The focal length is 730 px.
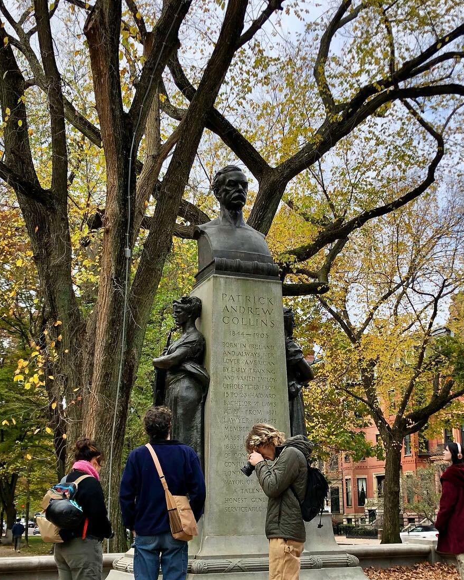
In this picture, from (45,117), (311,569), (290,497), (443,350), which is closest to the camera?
(290,497)

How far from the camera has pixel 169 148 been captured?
13.6m

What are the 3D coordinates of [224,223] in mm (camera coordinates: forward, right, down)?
(8717, -90, -765)

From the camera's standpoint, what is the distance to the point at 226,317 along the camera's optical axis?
8020 mm

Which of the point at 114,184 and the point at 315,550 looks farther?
the point at 114,184

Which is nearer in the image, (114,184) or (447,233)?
(114,184)

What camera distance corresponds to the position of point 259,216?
1391 centimetres

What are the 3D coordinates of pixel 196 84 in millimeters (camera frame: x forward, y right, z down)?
(18112, -838, -4896)

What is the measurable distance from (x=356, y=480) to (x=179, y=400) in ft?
206

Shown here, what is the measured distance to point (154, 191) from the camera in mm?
14116

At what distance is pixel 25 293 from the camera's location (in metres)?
24.2

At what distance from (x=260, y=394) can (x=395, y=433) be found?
15.5 meters

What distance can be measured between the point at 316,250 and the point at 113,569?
9.80m

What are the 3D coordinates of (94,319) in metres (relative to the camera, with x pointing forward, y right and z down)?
(11.65, -2.17, 0.47)

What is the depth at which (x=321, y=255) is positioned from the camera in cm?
2305

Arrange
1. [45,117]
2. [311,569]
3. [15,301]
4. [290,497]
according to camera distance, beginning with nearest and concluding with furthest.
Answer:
[290,497], [311,569], [45,117], [15,301]

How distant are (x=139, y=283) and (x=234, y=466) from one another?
4580 mm

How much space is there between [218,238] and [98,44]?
4.34 m

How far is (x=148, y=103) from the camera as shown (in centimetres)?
1160

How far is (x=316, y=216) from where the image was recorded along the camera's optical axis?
20419 millimetres

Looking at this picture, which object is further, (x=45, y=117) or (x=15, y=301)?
(x=15, y=301)

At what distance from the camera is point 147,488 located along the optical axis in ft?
18.8

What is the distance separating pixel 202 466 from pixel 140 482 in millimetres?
1799
